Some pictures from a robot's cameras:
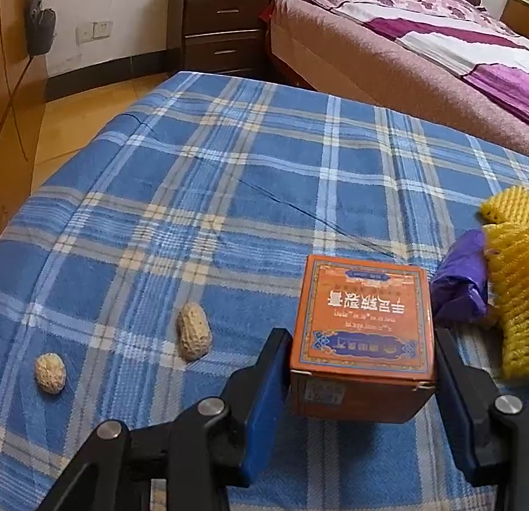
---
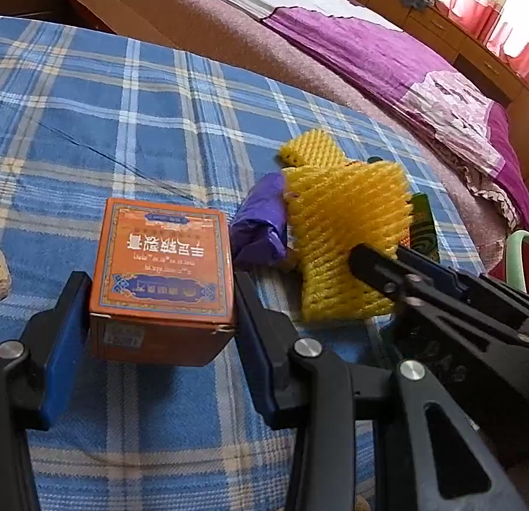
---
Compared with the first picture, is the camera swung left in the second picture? No.
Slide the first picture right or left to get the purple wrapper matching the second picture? Left.
